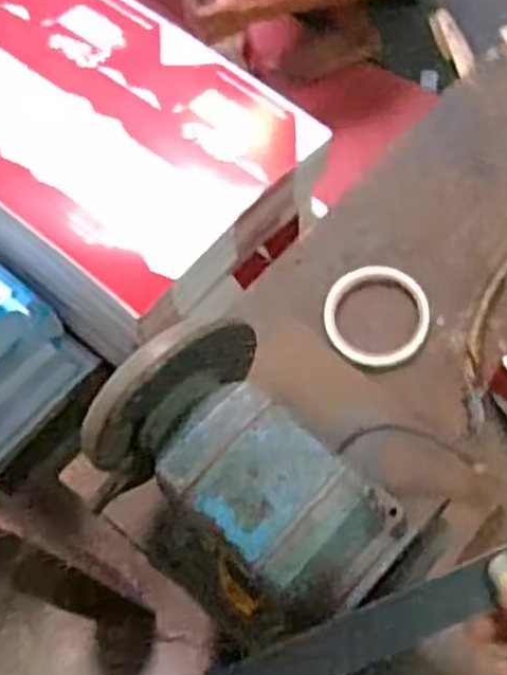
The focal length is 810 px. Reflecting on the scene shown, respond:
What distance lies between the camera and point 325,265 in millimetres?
721

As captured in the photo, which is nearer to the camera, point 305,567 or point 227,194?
point 305,567

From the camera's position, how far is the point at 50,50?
1288 mm

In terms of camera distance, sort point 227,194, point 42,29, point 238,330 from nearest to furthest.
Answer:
point 238,330
point 227,194
point 42,29

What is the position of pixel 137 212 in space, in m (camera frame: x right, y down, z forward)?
(-0.153, -0.173, 1.144)

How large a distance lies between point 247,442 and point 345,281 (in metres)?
0.254

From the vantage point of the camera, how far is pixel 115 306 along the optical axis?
3.655 feet

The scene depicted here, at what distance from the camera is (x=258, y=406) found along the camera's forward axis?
1.674 ft

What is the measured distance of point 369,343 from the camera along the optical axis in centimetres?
69.5

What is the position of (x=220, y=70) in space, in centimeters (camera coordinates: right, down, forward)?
(-4.5, -40.7, 124.3)

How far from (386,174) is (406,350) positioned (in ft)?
0.581

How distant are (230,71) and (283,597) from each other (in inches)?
37.76

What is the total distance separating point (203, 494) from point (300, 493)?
57mm

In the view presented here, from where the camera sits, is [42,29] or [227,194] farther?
[42,29]

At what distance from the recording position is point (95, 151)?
3.928 feet

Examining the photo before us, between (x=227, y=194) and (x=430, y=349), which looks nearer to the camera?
(x=430, y=349)

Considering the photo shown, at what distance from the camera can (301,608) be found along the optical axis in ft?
1.550

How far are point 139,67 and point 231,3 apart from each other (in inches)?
8.68

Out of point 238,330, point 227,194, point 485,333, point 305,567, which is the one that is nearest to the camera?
point 305,567

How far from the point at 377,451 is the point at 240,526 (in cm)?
19.1

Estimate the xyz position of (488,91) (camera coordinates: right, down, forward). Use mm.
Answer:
(234, -245, 772)

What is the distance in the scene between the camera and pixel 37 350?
1326 millimetres

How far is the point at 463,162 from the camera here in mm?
753
